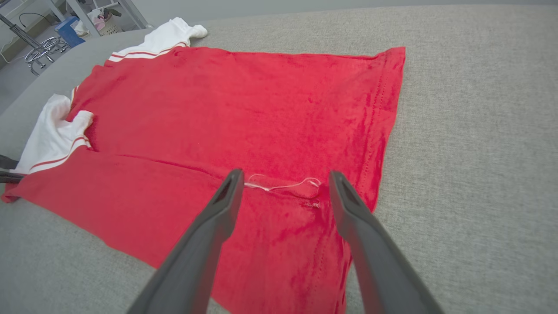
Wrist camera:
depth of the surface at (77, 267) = 0.191 m
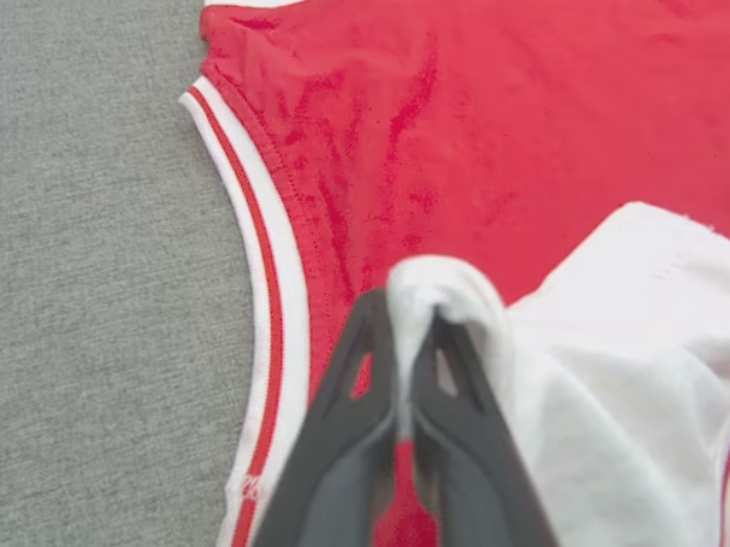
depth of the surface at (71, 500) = 0.175 m
